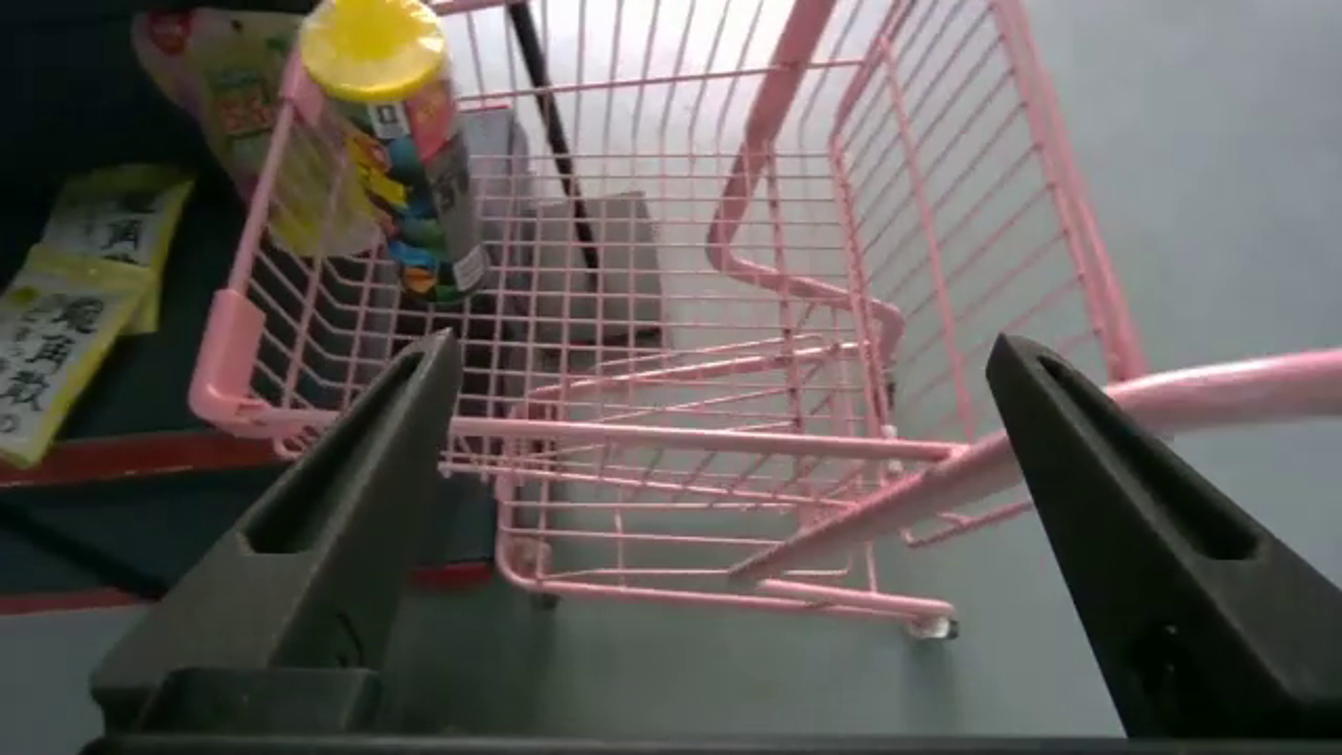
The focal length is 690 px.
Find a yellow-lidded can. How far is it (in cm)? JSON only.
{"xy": [370, 40], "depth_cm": 33.4}
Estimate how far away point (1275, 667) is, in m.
0.062
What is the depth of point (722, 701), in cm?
98.2
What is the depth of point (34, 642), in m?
1.014
